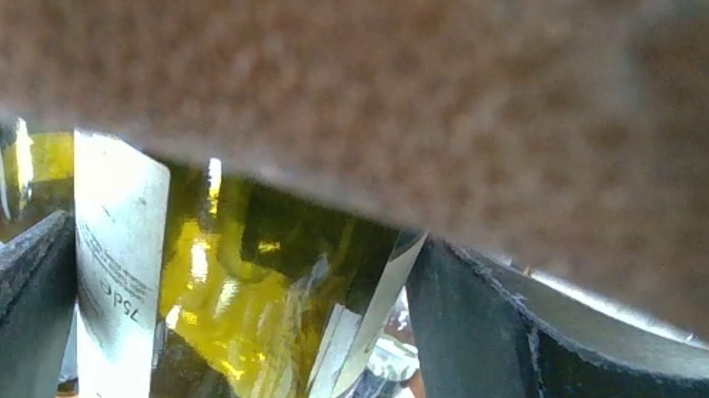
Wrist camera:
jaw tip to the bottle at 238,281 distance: 0.059 meters
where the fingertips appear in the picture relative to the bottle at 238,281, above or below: above
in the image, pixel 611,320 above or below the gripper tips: below
